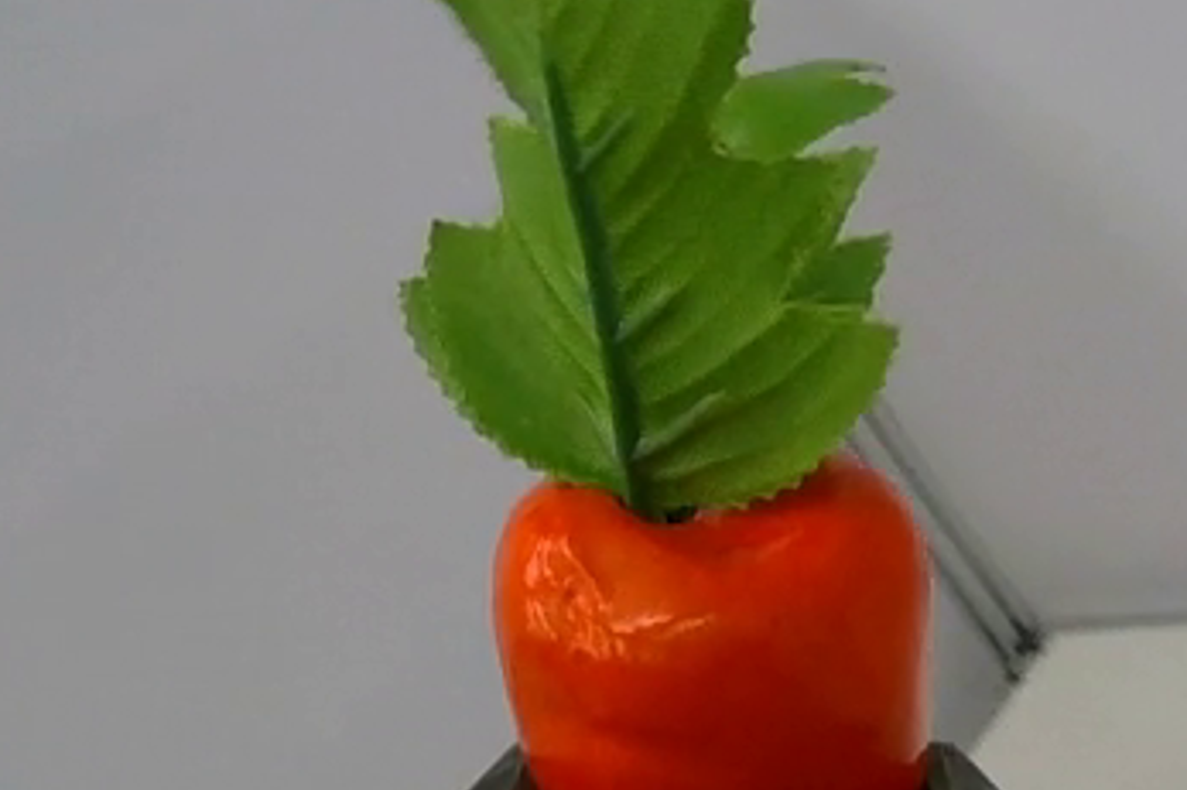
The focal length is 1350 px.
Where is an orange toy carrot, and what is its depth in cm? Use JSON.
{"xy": [658, 330], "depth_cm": 10.4}
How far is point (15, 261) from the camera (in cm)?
61.7
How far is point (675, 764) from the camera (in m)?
0.116
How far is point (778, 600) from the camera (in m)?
0.112
